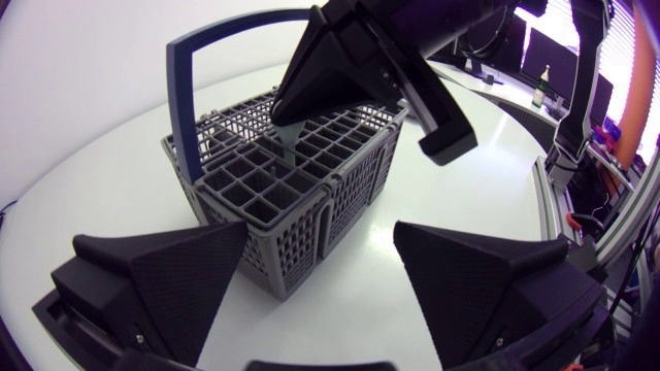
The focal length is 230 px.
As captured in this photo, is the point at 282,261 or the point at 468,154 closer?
the point at 282,261

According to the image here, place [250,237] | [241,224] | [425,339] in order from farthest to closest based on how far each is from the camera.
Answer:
[425,339], [250,237], [241,224]

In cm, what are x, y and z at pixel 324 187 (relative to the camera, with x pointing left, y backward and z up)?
(-0.3, -15.2, -1.2)

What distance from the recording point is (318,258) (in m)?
0.225

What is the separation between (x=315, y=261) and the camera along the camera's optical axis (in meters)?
0.212

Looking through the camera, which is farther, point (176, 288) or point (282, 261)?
point (282, 261)

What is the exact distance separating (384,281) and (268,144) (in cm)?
17.3

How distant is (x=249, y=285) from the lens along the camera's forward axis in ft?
0.653

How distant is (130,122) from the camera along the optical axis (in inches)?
17.72

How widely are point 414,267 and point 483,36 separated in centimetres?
153.8

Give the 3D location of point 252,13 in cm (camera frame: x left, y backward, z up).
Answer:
(4.4, -12.4, 10.1)

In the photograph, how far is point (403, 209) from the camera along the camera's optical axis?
28.9 cm

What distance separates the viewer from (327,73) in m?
0.113

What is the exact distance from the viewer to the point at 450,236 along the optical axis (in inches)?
2.60

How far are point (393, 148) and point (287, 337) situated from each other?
0.229m

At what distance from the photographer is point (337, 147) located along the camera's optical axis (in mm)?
187

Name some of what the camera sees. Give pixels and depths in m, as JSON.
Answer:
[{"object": "basket", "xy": [308, 186], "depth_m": 0.156}, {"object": "blue handle", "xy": [185, 83], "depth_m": 0.109}]

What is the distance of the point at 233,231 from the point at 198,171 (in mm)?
72
